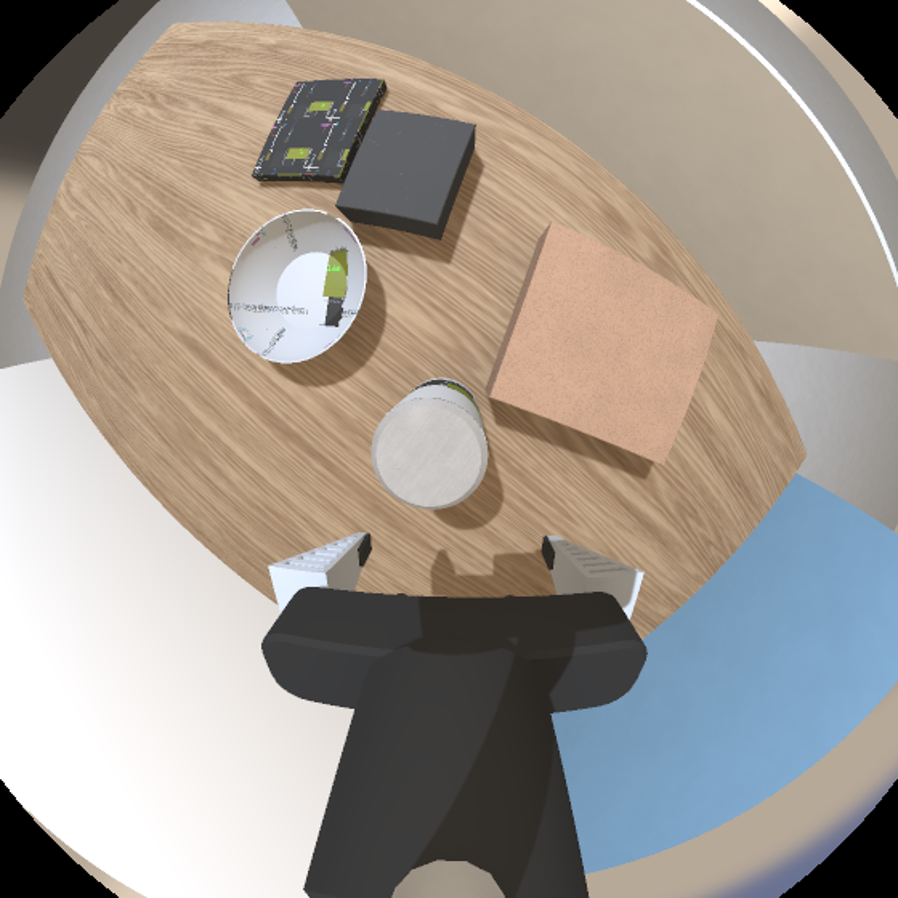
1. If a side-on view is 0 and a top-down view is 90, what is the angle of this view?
73°
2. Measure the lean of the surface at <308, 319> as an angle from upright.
88°
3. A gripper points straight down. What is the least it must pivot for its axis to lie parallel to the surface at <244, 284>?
32°
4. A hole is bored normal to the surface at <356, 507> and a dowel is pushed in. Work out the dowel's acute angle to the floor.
90°
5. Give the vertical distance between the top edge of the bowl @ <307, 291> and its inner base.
4 cm
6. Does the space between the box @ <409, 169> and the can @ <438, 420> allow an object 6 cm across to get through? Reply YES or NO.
YES
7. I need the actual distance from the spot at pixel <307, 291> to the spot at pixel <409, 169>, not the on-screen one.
14 cm
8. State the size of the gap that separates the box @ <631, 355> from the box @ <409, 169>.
8 cm
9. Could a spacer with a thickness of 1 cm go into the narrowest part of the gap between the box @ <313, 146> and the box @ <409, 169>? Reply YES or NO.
YES
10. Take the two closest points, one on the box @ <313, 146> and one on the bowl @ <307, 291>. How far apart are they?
5 cm
